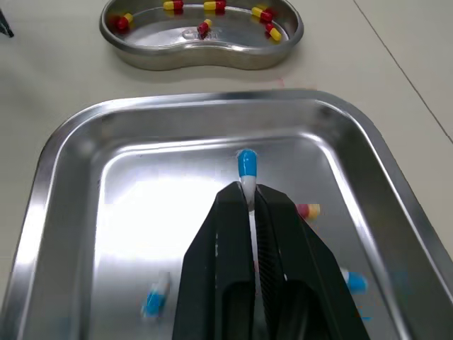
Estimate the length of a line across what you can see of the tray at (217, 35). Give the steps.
Real size ≈ 17.1 cm
Edge pixels: (102, 35), (302, 35)
Apparent size = 302 - 102 = 200 px
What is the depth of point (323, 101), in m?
0.197
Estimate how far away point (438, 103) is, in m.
0.252
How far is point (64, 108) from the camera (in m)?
0.211
